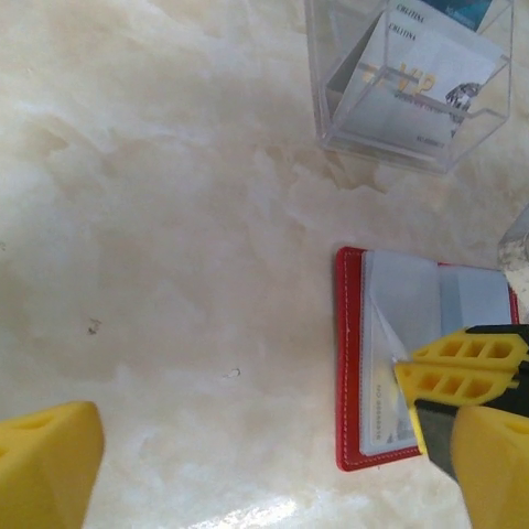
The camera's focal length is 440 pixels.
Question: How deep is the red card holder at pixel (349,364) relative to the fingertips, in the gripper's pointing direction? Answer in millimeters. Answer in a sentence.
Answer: Moving straight along its axis, the tool tip reaches the level of the red card holder at pixel (349,364) after 93 millimeters.

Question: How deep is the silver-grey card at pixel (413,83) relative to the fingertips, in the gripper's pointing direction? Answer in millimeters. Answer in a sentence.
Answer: Moving straight along its axis, the tool tip reaches the level of the silver-grey card at pixel (413,83) after 169 millimeters.

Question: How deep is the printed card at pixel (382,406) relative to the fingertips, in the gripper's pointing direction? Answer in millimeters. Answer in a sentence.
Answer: Moving straight along its axis, the tool tip reaches the level of the printed card at pixel (382,406) after 87 millimeters.

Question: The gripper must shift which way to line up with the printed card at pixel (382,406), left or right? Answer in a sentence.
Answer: The lateral correction needed for the printed card at pixel (382,406) is to the right.

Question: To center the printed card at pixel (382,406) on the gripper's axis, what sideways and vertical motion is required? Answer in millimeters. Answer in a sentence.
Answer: In the gripper's own frame, pointing the fingers straight at the printed card at pixel (382,406) calls for a shift of 50 millimeters to the right and 77 millimeters down.

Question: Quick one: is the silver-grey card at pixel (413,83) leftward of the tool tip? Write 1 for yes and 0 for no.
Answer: 0

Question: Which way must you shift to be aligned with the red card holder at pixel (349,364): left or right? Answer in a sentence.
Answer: With respect to the fingers, the red card holder at pixel (349,364) is located on the right.

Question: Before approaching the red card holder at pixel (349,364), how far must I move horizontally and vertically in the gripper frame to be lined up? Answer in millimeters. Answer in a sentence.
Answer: To line the gripper up with the red card holder at pixel (349,364) in its own frame, it should move 34 millimeters to the right and 57 millimeters down.

